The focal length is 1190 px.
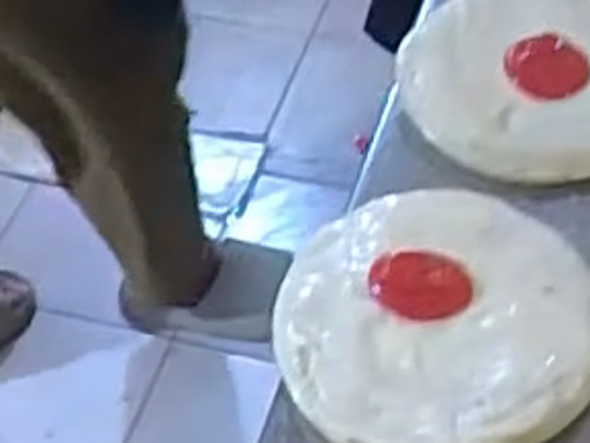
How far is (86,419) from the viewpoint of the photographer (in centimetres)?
148.2

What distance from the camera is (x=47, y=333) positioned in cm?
156.0

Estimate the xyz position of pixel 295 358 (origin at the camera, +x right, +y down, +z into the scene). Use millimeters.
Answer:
(0, 63, 552)

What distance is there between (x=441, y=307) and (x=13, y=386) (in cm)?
104.8

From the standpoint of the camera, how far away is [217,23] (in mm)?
1915

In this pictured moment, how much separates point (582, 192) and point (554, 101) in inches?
2.35

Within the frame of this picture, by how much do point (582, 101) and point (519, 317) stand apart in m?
0.157

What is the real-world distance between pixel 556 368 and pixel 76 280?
1096 mm

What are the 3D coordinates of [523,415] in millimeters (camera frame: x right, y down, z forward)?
(101, 85, 523)

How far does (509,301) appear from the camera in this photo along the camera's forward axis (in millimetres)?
566

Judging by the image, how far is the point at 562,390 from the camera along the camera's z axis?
532 mm

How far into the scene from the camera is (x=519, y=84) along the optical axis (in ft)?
2.186

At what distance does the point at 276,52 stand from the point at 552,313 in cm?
138.1

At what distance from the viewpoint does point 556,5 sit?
2.307ft

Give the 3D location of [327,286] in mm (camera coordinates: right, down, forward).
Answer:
(16, 31, 574)

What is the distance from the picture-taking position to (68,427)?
1.475 meters

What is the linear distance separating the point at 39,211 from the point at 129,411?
29.9 centimetres

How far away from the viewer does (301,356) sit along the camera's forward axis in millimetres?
550
